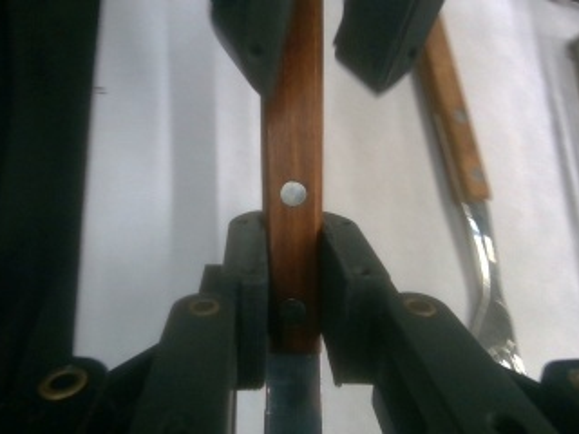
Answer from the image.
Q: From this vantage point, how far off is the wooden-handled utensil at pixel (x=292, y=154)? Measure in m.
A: 0.081 m
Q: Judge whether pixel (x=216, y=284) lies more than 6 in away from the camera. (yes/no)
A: no
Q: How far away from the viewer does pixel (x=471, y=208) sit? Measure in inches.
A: 6.8 in
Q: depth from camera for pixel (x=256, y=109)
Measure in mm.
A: 152 mm
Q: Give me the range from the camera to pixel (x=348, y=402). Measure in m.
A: 0.138 m
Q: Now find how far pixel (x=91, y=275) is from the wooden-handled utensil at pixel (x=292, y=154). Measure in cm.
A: 7.8 cm
